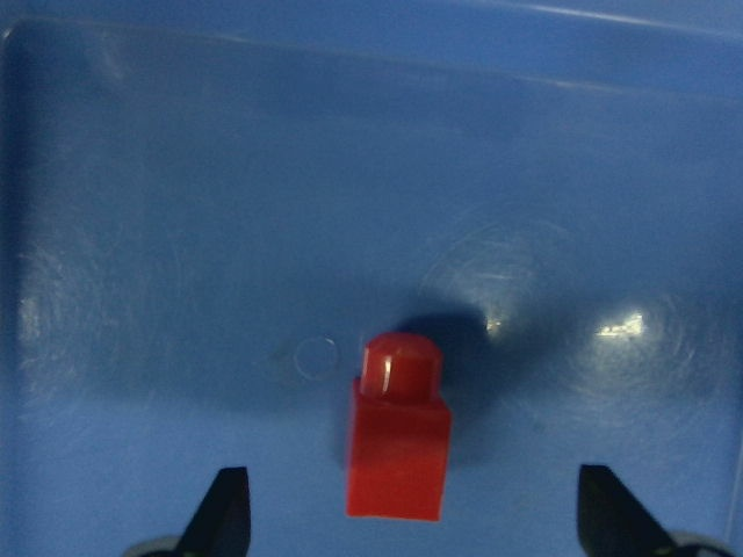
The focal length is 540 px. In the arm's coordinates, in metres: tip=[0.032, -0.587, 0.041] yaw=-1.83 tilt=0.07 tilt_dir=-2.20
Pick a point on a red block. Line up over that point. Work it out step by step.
Red block: at (398, 436)
Spot straight below the gripper: (411, 456)
Error right in the image ≈ -0.004 m
Error up in the image ≈ 0.007 m
Image right, in the arm's axes = (cos(yaw), sin(yaw)) = (cos(-1.83), sin(-1.83)) = (-0.256, -0.967)
Image up, in the arm's axes = (-sin(yaw), cos(yaw)) = (0.967, -0.256)
Move = error right × image right + error up × image up = -0.004 × (-0.256, -0.967) + 0.007 × (0.967, -0.256) = (0.008, 0.002) m
Target = tip + move = (0.032, -0.587) + (0.008, 0.002) = (0.040, -0.585) m
Distance to move = √(0.008² + 0.002²) = 0.008 m
Lined up before the move (within 0.02 m)? 0.008 < 0.02, so yes
